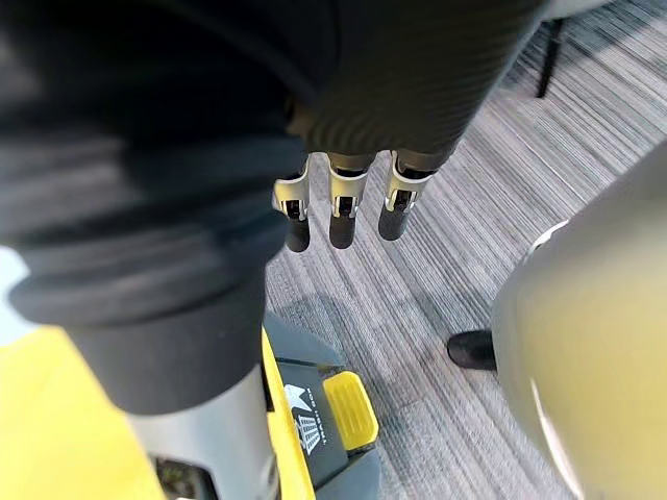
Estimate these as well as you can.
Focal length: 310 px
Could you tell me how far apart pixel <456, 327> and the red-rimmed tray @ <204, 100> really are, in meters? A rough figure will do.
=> Red-rimmed tray not found
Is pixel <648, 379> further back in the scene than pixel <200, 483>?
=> Yes
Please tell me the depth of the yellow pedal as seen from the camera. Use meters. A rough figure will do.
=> 0.53 metres
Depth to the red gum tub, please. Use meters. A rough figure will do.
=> Can't see any red gum tub
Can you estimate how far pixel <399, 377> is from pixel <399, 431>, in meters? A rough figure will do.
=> 0.09 metres
